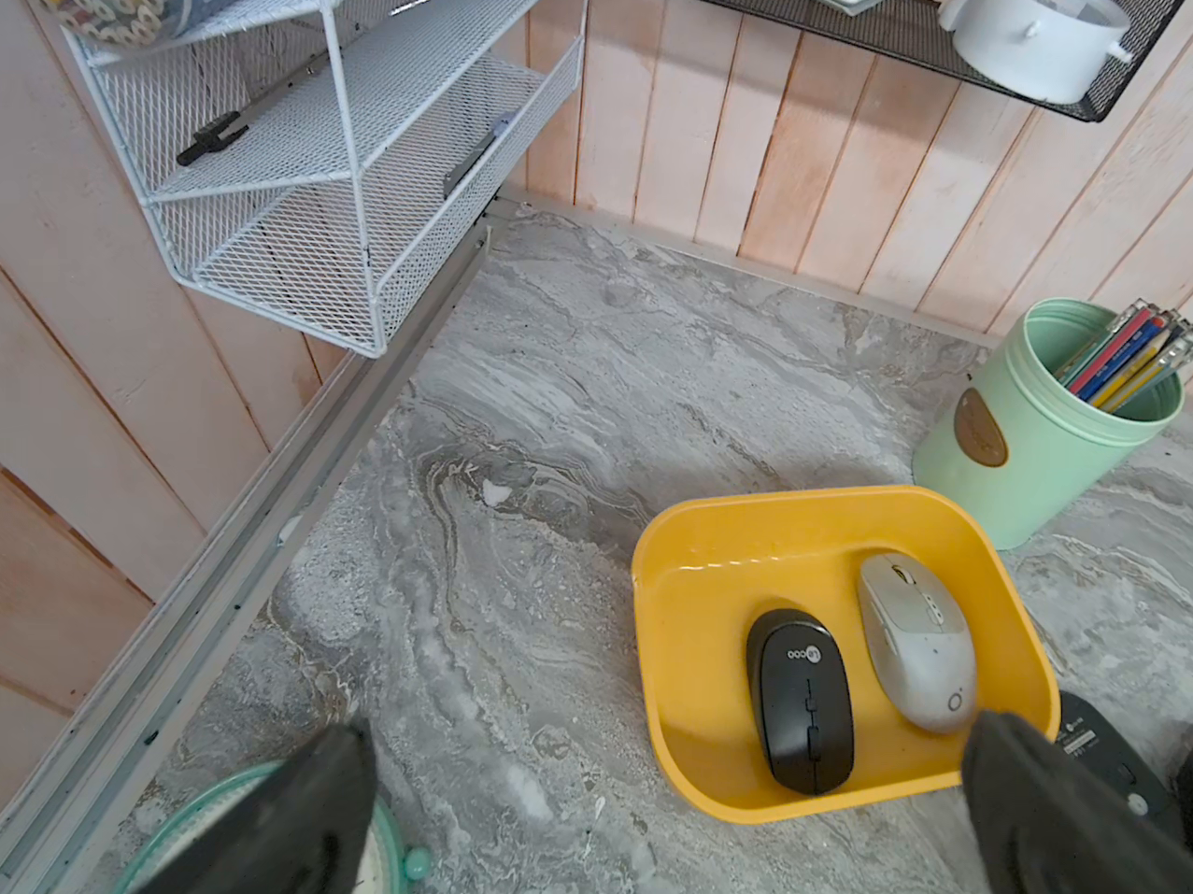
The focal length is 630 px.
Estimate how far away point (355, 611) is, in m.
0.384
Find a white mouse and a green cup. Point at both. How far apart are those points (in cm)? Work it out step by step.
White mouse: at (919, 641), depth ≈ 38.1 cm
Green cup: at (1018, 447), depth ≈ 40.7 cm
Offset in the image plane ≈ 13.1 cm
Depth offset = 40.7 - 38.1 = 2.6 cm
Total distance = √(offset in the image plane² + depth offset²) = √(13.1² + 2.6²) = 13.4 cm
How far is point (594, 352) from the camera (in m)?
0.532
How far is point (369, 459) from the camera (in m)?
0.447
